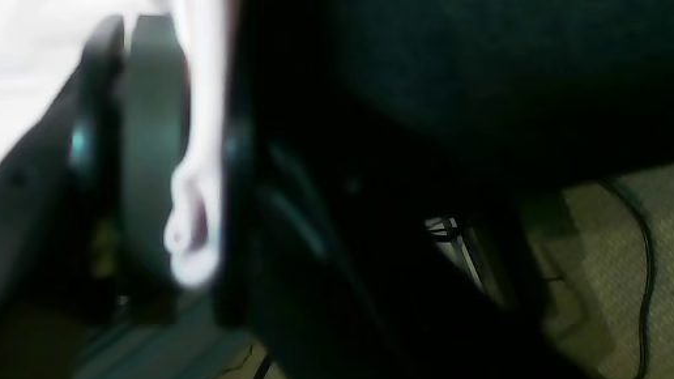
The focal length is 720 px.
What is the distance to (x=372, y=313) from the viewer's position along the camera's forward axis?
0.068 metres

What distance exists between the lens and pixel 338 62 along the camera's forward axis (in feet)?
0.384

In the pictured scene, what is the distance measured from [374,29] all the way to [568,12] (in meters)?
0.028

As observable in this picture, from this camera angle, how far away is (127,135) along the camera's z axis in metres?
0.087

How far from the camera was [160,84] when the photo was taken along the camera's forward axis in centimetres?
9.0

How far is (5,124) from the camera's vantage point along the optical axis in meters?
0.136

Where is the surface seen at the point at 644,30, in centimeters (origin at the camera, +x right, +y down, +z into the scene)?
(4.1, -2.2, 10.7)

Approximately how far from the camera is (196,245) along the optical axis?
0.295 feet

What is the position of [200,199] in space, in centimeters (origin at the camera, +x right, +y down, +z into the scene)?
(-1.7, 0.1, 8.9)

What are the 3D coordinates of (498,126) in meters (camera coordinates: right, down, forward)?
(0.024, -0.010, 0.119)

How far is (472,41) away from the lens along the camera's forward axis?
11.5 centimetres

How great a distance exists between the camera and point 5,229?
0.070 metres

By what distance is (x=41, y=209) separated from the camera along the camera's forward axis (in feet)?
0.240
